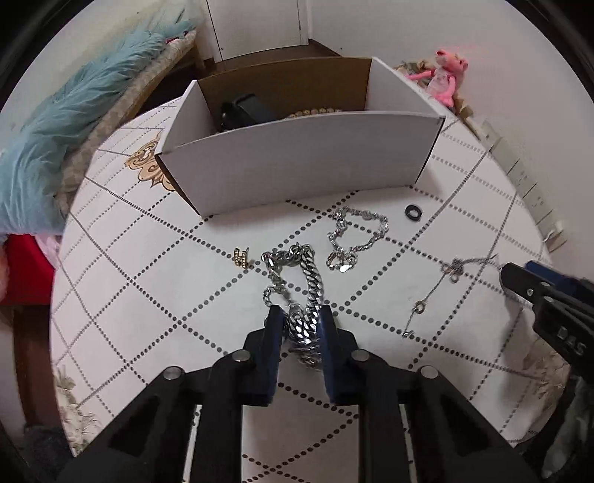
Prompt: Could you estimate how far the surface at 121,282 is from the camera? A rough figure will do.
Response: Around 0.15 m

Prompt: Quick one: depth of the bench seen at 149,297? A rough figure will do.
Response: Around 0.14 m

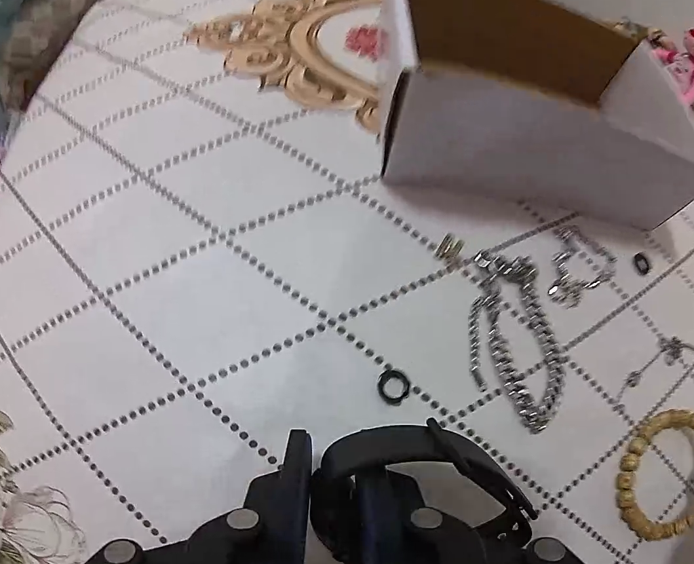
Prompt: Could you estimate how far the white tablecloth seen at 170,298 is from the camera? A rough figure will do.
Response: Around 0.16 m

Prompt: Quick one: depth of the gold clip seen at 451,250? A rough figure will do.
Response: Around 0.18 m

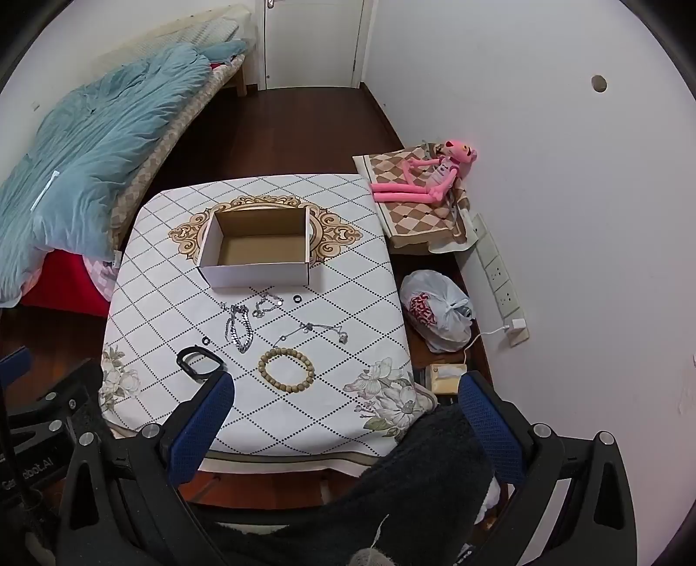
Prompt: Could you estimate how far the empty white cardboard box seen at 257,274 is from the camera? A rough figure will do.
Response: Around 0.41 m

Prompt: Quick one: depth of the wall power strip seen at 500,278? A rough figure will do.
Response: Around 0.72 m

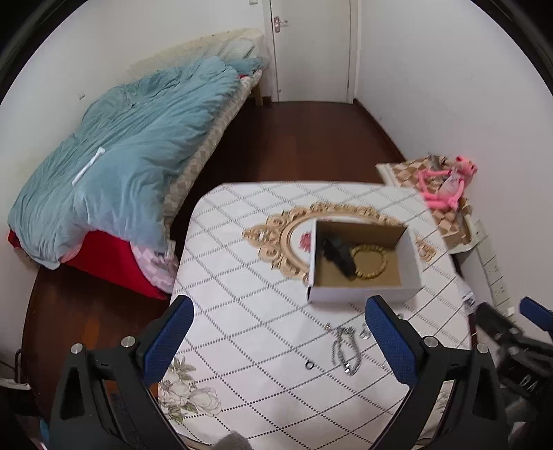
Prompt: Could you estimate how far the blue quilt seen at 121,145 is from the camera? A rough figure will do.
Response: Around 0.41 m

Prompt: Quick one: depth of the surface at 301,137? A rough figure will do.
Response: Around 1.53 m

